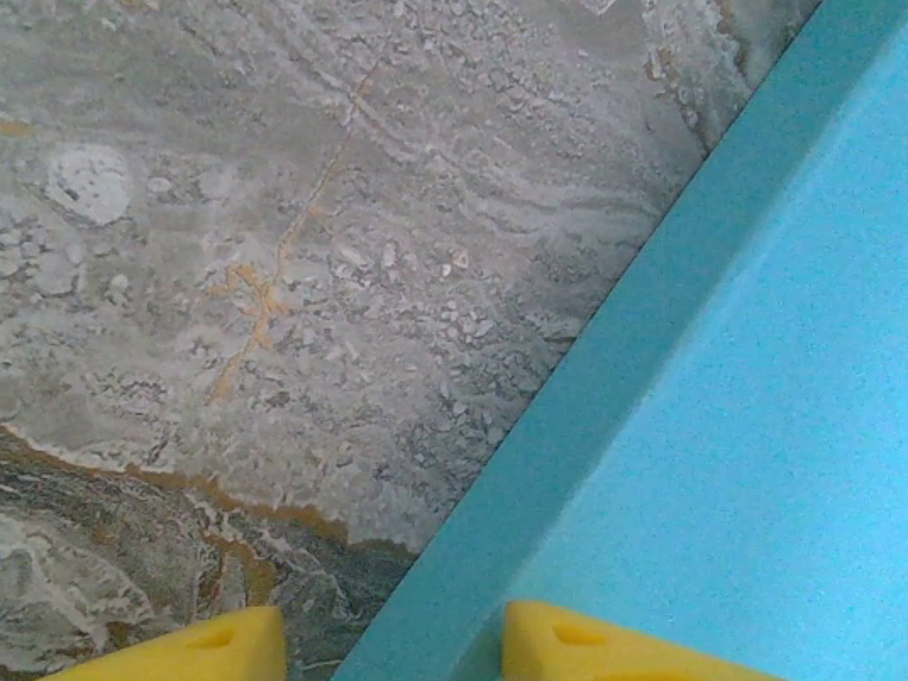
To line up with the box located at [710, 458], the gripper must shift right.
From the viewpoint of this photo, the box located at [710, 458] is 11.1 centimetres away.
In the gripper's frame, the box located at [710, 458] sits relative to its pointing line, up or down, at 1.4 centimetres up.
